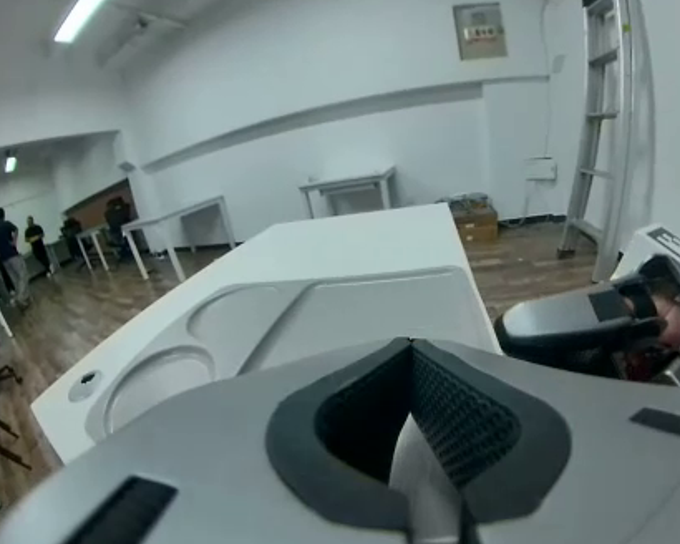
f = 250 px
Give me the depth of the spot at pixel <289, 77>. 2.13m.
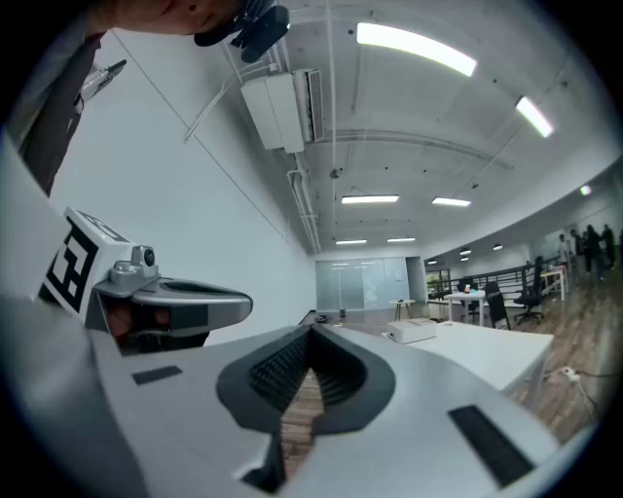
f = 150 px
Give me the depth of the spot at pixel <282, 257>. 2.92m.
